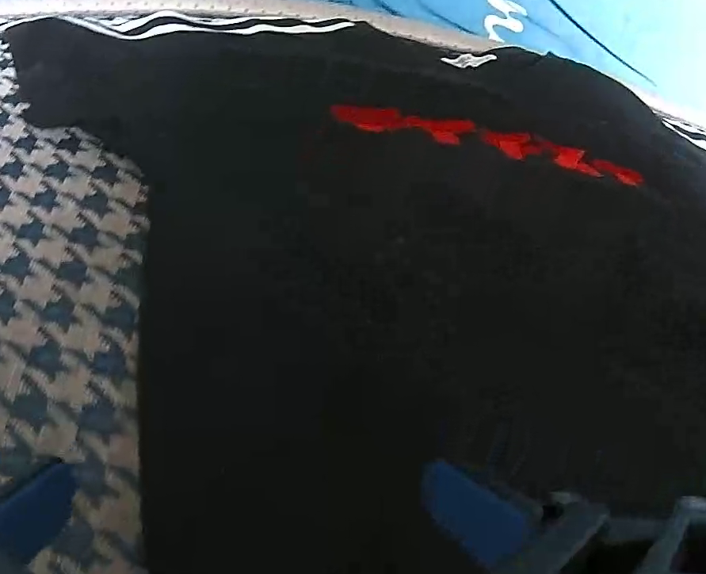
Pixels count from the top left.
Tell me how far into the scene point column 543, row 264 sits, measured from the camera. Approximately 28 centimeters.
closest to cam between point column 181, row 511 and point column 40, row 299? Point column 181, row 511.
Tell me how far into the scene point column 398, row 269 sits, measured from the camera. Approximately 26 centimeters.
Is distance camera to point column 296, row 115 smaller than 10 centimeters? Nope.
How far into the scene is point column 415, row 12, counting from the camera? Approximately 47 centimeters.
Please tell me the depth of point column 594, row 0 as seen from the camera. Approximately 48 centimeters.
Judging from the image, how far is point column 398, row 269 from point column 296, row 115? Approximately 12 centimeters.
